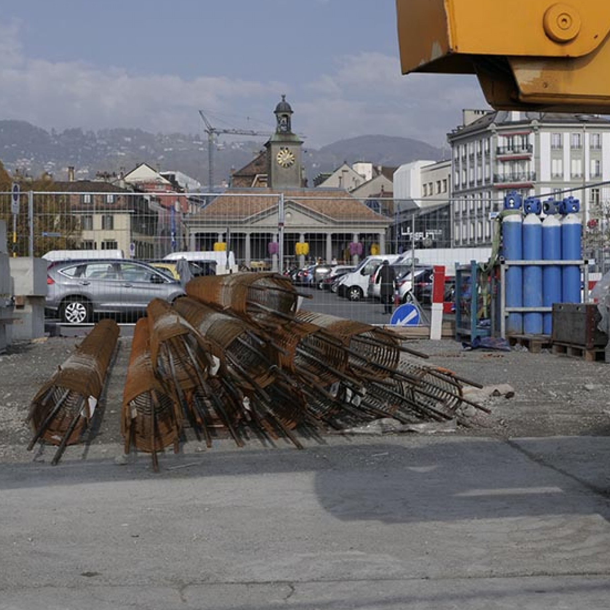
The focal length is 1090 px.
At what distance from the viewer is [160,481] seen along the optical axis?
749 cm

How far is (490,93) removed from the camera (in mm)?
4203

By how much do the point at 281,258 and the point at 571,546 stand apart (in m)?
17.9

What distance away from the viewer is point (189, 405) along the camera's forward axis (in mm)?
9014

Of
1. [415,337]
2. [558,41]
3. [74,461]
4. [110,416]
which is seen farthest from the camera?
[415,337]

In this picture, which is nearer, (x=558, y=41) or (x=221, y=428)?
(x=558, y=41)

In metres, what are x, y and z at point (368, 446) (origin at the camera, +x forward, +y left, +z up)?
(8.88, -0.52, -1.15)

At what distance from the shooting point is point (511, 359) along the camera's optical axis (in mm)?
15773

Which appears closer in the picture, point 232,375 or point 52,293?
point 232,375

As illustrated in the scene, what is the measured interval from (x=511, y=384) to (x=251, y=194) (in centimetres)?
1160

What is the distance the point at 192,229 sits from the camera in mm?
24586

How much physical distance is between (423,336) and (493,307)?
311 cm

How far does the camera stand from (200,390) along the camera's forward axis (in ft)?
28.4

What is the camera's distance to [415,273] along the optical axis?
80.7 feet

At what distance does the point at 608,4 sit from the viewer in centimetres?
396

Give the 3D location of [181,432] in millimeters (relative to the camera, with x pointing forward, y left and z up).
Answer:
(8889, 1006, -1038)

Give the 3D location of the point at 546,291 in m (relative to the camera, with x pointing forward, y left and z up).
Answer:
(17.38, -3.85, 0.22)

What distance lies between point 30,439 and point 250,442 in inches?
76.4

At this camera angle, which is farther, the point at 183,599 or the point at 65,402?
the point at 65,402

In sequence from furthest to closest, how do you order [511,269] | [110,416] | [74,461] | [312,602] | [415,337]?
[415,337] > [511,269] > [110,416] > [74,461] > [312,602]

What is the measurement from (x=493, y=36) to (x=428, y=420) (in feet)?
20.0

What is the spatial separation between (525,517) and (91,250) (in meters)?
28.3

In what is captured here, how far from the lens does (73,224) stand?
80.9 feet
